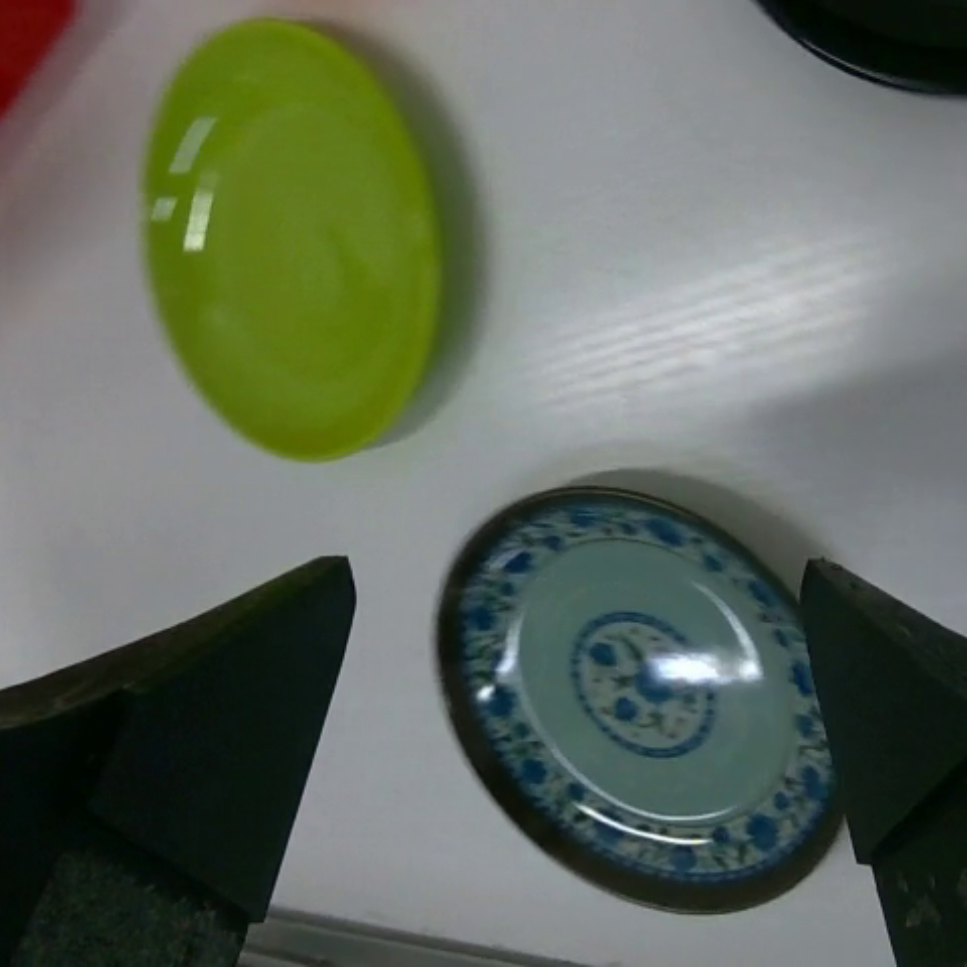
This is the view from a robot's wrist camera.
1. Relative to the gripper, is the blue-patterned plate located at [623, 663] on the left?
No.
2. From the fingertips, how far forward (along the gripper axis) is the blue-patterned plate? In centimetres, please. No need to be exact. Don't use digits.
Four centimetres.
